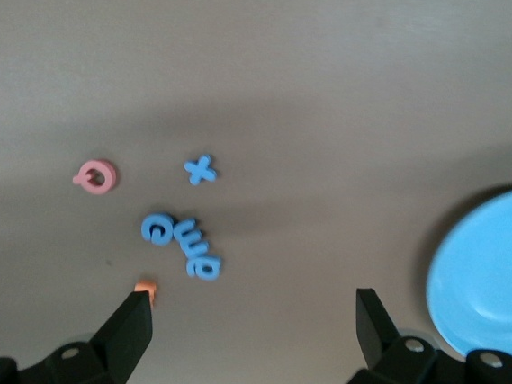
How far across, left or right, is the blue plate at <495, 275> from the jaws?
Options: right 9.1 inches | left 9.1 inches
right 9.1 inches
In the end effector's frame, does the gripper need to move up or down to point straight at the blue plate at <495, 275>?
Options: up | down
down
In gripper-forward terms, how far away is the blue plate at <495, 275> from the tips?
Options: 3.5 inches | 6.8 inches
6.8 inches
